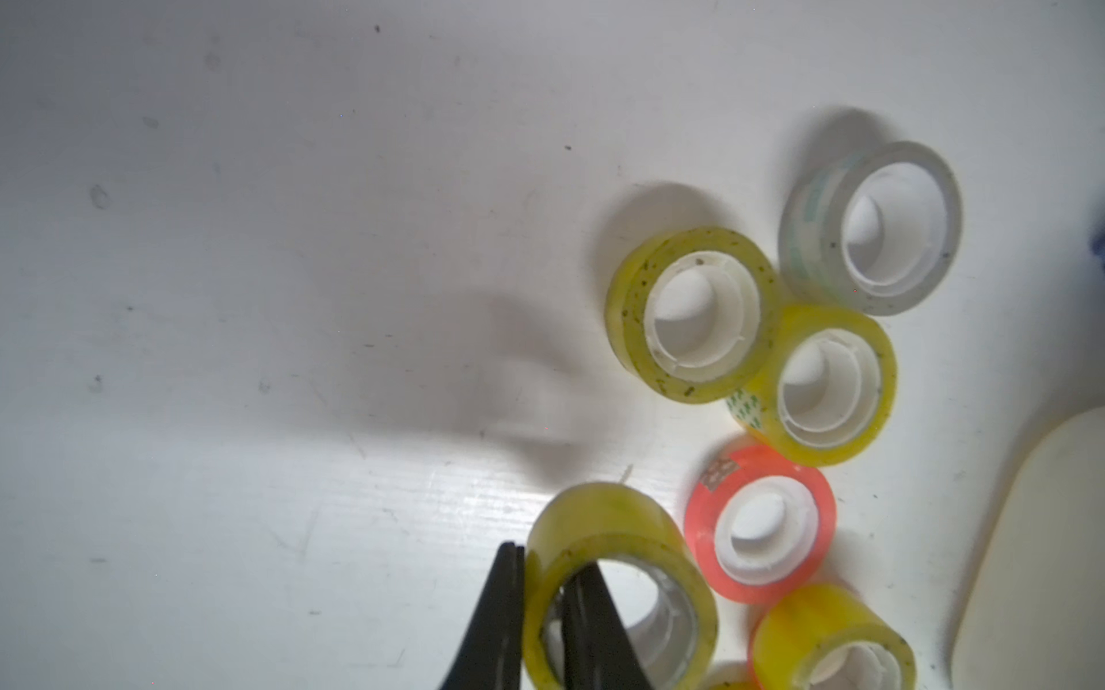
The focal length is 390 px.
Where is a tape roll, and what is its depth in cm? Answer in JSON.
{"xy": [700, 375], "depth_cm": 11.6}
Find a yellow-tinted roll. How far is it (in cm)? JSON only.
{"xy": [819, 638], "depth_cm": 13.0}
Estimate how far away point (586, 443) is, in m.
0.130
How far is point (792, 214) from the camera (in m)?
0.124
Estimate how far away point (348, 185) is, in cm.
10.9
